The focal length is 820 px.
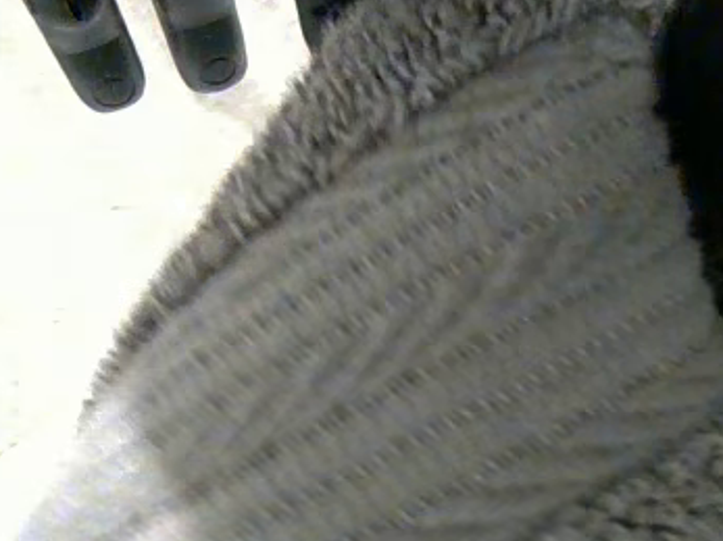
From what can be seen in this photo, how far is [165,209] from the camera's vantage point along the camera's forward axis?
58.9cm

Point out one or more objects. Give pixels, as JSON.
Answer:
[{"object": "towel", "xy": [453, 417]}]

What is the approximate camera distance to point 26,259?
560 millimetres

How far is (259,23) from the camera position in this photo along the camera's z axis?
1.970ft

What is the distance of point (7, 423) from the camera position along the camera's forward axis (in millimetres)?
564

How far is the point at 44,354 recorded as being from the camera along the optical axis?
0.569m

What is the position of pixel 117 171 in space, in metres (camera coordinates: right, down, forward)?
(-0.162, -0.066, 0.576)

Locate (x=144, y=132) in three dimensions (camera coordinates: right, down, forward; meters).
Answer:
(-0.145, -0.093, 0.580)

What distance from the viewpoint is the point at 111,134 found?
573 mm

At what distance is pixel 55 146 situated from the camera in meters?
0.561

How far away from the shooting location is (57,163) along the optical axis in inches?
22.13
